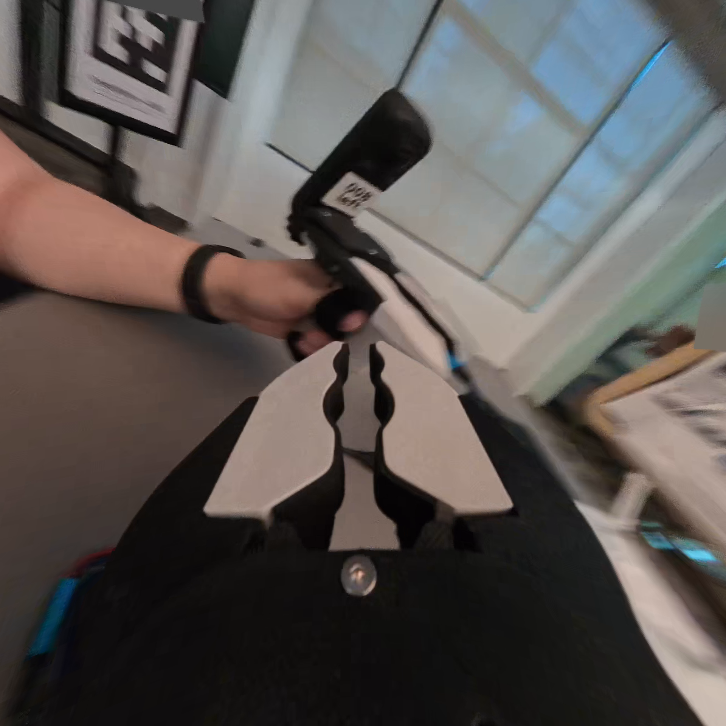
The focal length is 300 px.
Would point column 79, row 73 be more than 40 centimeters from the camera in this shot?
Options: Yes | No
Yes
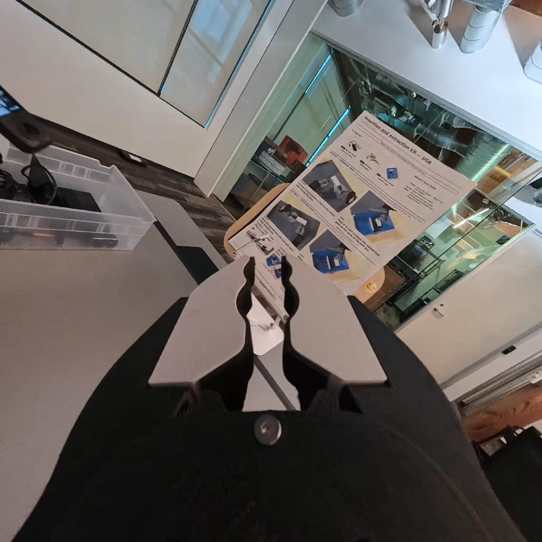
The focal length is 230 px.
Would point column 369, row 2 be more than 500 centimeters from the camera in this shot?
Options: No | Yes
No
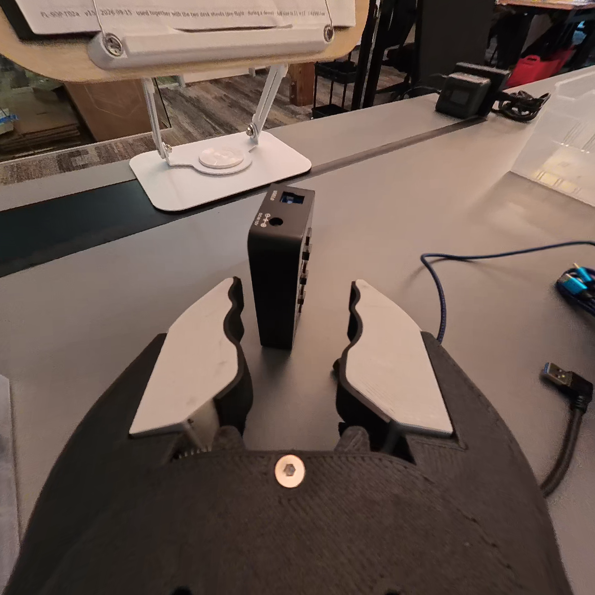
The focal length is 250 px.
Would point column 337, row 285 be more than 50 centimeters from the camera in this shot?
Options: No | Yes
No
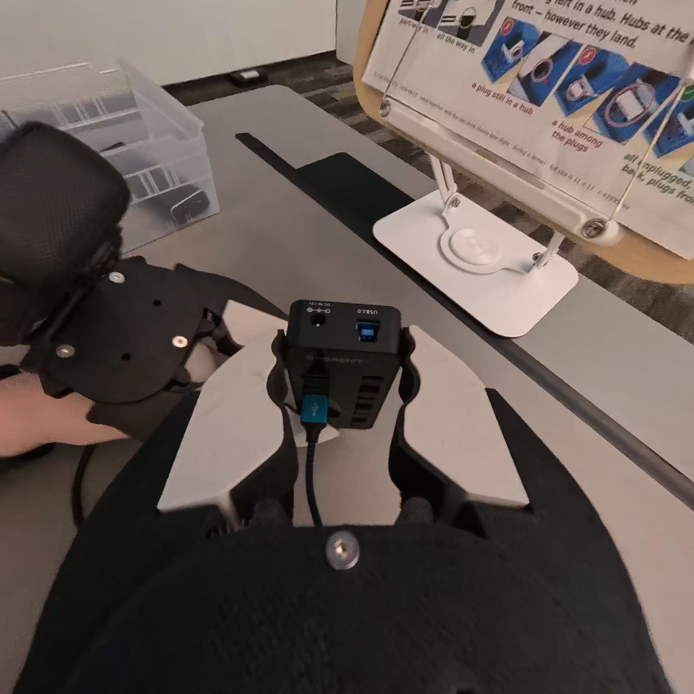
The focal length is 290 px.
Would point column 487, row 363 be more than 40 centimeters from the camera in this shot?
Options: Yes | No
No
